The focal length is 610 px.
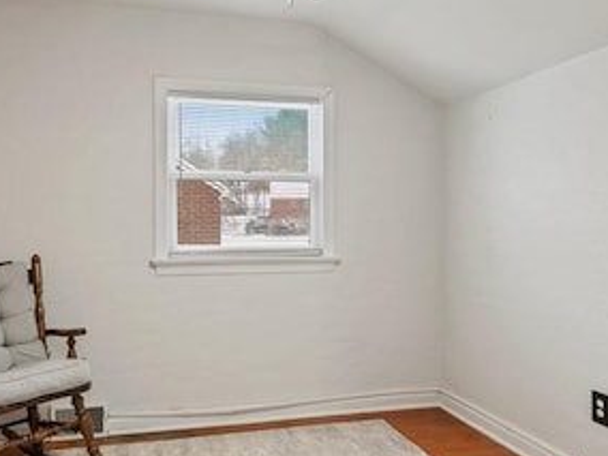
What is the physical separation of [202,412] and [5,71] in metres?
2.16

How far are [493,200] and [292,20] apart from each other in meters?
1.57

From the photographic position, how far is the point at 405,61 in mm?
3570

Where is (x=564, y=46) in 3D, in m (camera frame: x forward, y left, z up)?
(2.77, -1.17, 0.82)

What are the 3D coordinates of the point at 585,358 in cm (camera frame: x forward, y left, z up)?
(281, -127, -59)

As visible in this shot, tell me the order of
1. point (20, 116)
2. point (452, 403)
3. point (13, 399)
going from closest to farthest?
point (13, 399) < point (20, 116) < point (452, 403)

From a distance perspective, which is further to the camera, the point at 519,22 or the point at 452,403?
the point at 452,403

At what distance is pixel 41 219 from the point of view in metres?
3.21

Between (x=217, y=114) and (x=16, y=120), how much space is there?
1.10 meters

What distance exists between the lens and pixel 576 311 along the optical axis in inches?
113

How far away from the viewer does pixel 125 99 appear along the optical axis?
334cm

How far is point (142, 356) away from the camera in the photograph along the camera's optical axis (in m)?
3.38

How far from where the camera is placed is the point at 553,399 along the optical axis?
3007 mm

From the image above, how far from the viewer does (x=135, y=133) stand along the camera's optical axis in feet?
11.0

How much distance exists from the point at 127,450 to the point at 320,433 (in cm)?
103

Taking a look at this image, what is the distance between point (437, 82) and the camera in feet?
12.0

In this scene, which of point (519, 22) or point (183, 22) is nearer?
point (519, 22)

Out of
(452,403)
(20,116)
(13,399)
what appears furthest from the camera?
(452,403)

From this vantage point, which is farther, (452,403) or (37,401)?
(452,403)

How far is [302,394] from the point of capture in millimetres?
3672

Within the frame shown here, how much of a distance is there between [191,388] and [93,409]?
1.78 feet

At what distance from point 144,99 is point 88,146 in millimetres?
405

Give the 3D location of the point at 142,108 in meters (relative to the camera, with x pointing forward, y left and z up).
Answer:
(3.36, 0.92, 0.68)
